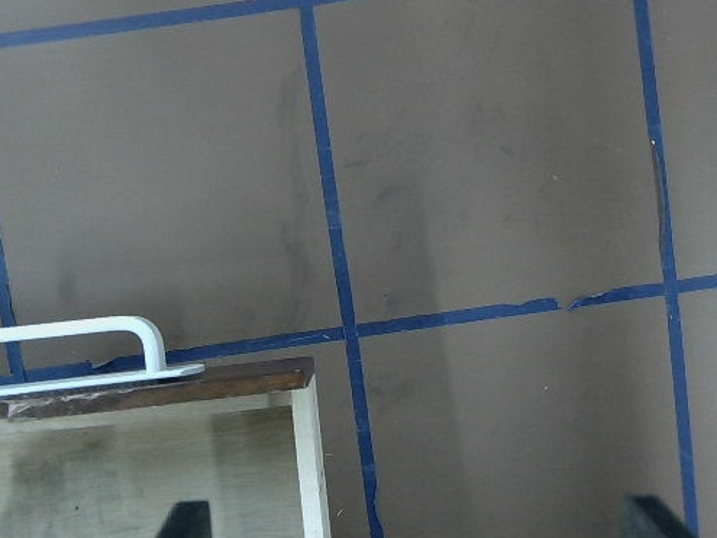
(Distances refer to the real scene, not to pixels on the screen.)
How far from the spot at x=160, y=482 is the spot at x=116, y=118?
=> 25.7 cm
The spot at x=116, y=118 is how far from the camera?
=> 48.0 cm
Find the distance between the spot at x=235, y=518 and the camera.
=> 37.7 cm
